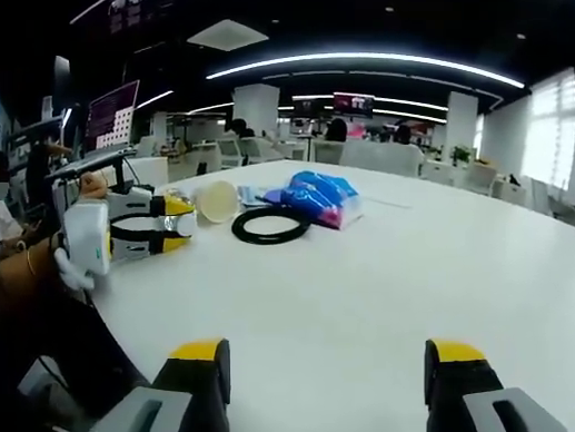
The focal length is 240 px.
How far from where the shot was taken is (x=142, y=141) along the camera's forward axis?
2447 mm

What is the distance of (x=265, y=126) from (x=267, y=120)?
184 millimetres

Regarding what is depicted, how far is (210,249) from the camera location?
0.31 meters

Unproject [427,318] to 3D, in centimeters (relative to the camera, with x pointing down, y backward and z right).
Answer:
(9.7, -18.0, 13.1)

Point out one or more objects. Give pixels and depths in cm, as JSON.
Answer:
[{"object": "white tabletop", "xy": [414, 277], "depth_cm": 24.8}]

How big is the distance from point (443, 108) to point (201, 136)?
6250 mm

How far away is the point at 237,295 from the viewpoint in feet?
0.73

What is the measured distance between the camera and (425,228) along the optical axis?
403mm

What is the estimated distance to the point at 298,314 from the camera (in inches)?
7.84

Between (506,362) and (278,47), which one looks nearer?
(506,362)

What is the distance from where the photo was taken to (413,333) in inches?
6.50

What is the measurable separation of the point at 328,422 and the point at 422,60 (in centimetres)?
467.1

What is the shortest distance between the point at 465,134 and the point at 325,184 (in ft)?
19.86

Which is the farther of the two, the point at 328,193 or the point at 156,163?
the point at 156,163

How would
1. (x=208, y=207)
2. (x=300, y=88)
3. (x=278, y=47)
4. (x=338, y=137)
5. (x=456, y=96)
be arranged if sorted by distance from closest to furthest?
(x=208, y=207), (x=338, y=137), (x=278, y=47), (x=456, y=96), (x=300, y=88)

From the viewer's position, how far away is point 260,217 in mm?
431

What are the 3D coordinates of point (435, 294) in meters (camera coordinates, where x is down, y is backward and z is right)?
(0.086, -0.215, 0.163)

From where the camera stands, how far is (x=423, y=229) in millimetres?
394
